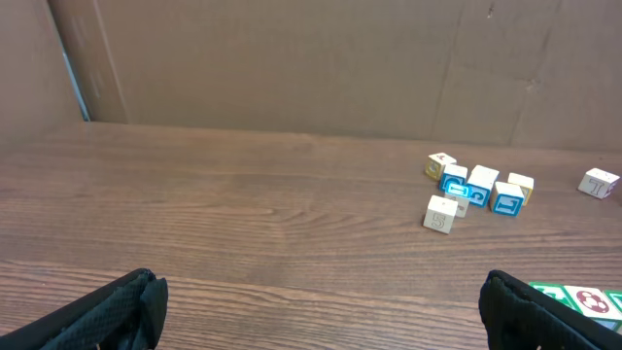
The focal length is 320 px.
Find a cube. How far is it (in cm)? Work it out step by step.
Pixel: (441, 207)
Opposite edges: (435, 230), (445, 198)
Size in pixels = √((445 − 435)² + (230 − 198)²) = 34 px
Physical size ≈ 3.8 cm
Depth = focal length × physical size ÷ size in pixels = 320 × 3.8 ÷ 34 = 35.8 cm
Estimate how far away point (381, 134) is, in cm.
61.7
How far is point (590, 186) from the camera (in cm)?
44.4
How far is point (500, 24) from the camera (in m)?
0.497
